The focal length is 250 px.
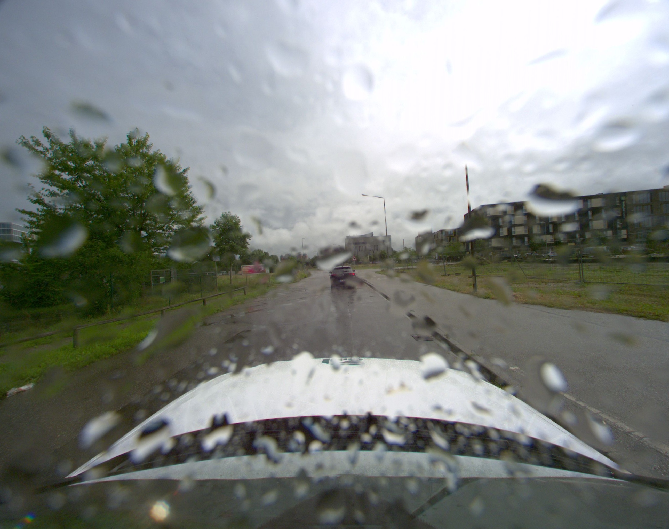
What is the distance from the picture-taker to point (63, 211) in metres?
11.7

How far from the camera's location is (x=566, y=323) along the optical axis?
5114 mm

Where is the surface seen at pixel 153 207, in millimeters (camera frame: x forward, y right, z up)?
(12481, -9268, 2753)

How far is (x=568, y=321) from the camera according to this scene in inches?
203

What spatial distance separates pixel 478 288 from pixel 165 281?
2181 cm

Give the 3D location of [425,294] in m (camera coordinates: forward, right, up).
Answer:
(10.99, 3.77, -1.35)

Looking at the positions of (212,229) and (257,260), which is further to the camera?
(257,260)

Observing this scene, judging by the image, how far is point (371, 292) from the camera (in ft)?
44.8

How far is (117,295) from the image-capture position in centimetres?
1149

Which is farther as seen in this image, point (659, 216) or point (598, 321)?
point (659, 216)

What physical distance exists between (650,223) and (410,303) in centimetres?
9859

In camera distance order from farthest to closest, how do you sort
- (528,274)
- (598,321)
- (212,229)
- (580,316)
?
(212,229) > (528,274) > (580,316) > (598,321)

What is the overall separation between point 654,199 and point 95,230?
110 meters

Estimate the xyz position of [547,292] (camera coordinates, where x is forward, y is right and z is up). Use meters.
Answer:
(8.70, 7.24, -1.02)

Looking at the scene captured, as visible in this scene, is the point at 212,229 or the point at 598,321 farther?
the point at 212,229

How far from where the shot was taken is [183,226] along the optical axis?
15308mm

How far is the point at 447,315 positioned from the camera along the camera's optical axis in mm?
6655

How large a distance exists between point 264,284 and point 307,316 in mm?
16416

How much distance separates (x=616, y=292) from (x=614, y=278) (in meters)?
4.94

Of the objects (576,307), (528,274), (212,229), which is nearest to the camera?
(576,307)

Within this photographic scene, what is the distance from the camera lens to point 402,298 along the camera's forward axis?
400 inches

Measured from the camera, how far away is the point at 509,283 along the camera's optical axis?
12.6 meters

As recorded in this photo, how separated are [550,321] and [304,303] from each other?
8146 mm
